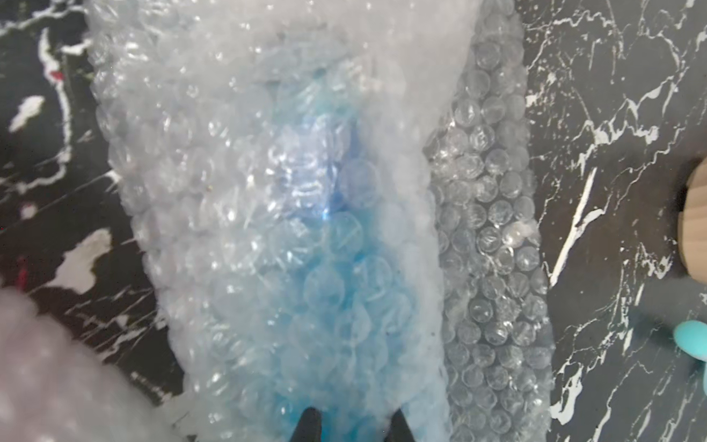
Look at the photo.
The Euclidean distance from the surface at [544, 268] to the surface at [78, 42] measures 22.5 cm.
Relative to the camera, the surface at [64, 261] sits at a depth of 9.7 cm.
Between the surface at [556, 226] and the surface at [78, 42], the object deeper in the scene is the surface at [556, 226].
